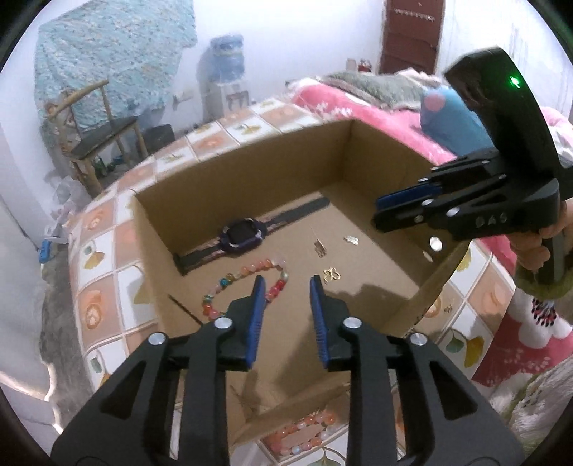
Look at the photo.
**What's the distance to the tiled table at pixel column 107, row 286 from the camera position, in millimetres?**
220

**How far is the tiny silver tag at pixel column 351, row 239 located from the tiled table at pixel column 107, row 286, in millimetres?**
343

**How long would a straight line from the spot at pixel column 296, row 134 to the spot at pixel column 115, row 260 be, in millimetres?**
309

**What's nearer the camera in this picture, the tiny silver tag at pixel column 351, row 239 or the open cardboard box at pixel column 250, row 157?**
open cardboard box

**So how far away from us is the spot at pixel column 263, row 173 in this picture, in millimetres?**
256

